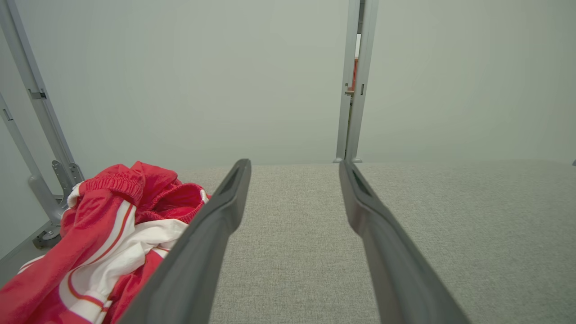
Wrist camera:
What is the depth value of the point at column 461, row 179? ~41.7 centimeters
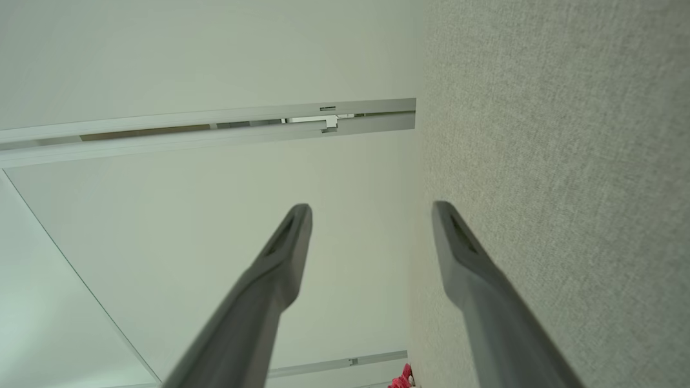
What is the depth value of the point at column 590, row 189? ~13.4 centimeters
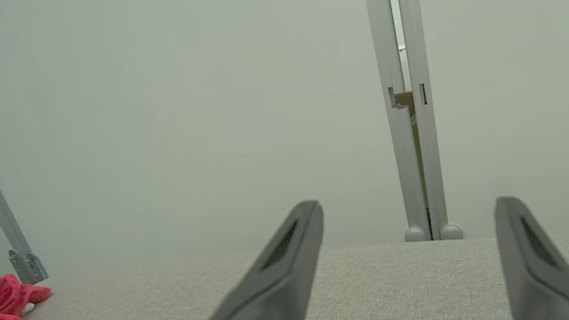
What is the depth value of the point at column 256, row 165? ~87.1 centimeters
